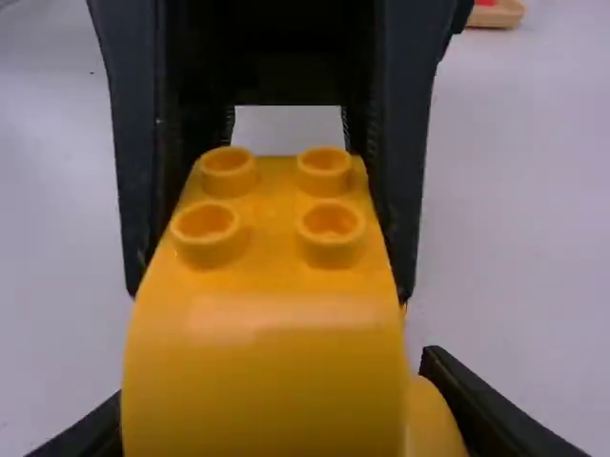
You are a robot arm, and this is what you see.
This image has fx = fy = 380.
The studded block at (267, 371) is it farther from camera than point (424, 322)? no
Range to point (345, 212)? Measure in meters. 0.056 m or so.
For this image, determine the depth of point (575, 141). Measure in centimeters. Depth: 20.9 cm.
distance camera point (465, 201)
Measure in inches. Its depth is about 6.6 in.
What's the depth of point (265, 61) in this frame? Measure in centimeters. Its depth is about 10.8 cm.
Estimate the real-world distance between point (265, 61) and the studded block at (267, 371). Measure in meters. roughly 0.092 m
